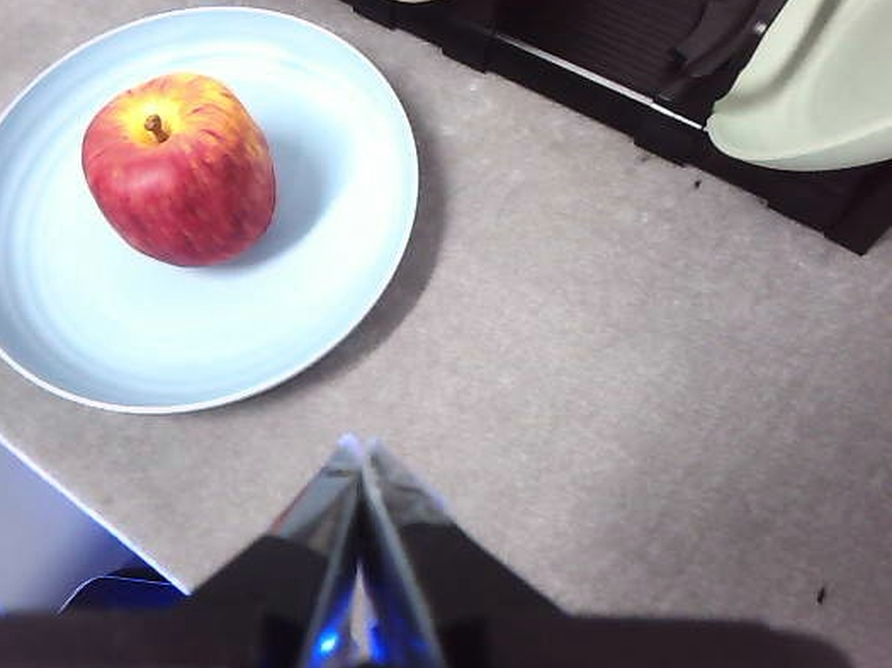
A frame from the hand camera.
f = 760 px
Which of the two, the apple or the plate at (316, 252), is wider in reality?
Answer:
the plate
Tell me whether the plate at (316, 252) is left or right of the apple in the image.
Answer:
right
